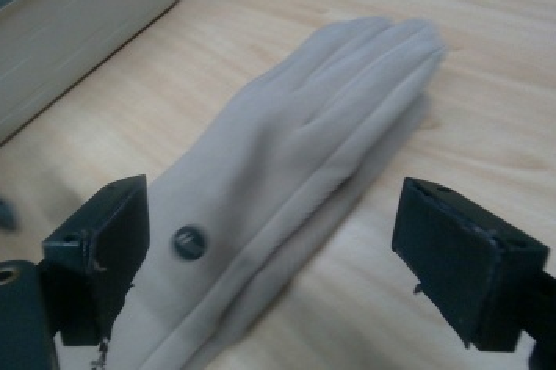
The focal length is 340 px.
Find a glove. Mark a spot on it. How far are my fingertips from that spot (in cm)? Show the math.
Where the fingertips would meet: pixel (264, 201), depth ≈ 11.2 cm
Glove: pixel (252, 198), depth ≈ 15.9 cm
Ahead = object depth − fingertip depth = 15.9 − 11.2 = 4.7 cm
Right of the fingertips ≈ -0.2 cm
Down from the fingertips ≈ 0.1 cm
Distance = √(ahead² + right² + down²) = √(4.7² + (-0.2)² + 0.1²) = 4.7 cm
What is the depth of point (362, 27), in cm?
20.1
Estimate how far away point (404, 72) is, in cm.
16.8
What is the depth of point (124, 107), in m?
0.247
